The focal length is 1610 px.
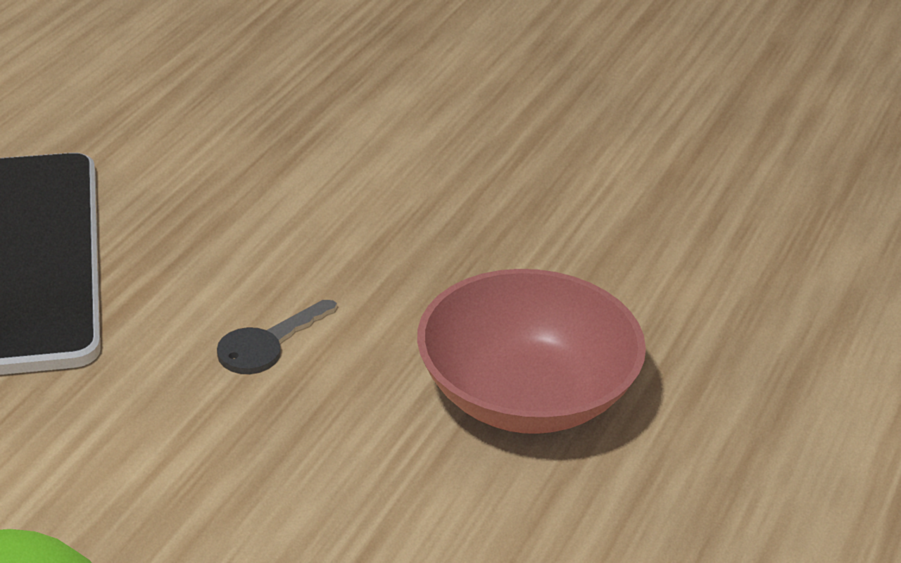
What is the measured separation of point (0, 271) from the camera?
66.9 cm

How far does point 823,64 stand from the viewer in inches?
33.18

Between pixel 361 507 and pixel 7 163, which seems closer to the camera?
pixel 361 507

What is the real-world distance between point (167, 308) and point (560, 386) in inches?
6.57

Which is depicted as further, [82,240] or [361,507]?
[82,240]

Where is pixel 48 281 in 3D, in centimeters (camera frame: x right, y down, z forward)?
(-16.6, 0.0, 66.5)

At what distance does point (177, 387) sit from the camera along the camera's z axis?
629 mm

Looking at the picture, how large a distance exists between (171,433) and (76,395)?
4.4 centimetres

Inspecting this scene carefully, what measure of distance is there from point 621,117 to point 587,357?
19.3 centimetres

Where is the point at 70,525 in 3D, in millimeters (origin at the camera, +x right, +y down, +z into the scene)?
(-134, 86, 570)

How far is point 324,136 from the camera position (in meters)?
0.772

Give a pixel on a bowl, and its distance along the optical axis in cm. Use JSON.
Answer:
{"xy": [531, 348], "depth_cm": 64.8}

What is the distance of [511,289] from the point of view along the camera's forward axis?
64.9 centimetres

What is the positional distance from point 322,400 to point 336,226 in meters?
0.114

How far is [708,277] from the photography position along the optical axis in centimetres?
69.6

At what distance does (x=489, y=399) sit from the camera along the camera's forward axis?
624mm

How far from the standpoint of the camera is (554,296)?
2.130ft

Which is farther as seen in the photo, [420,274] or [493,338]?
[420,274]
